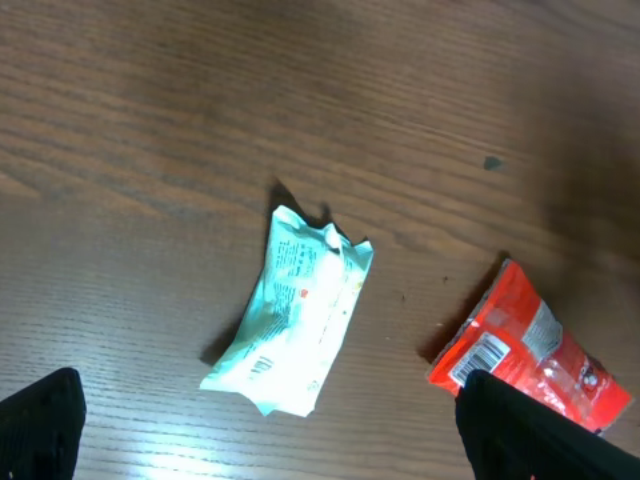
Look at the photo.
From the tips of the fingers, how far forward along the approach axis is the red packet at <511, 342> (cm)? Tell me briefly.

Approx. 17.6 centimetres.

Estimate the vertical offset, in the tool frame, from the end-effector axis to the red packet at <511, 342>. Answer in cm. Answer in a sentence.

It's 13.0 centimetres down in the gripper's frame.

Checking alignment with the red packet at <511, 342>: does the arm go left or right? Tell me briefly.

right

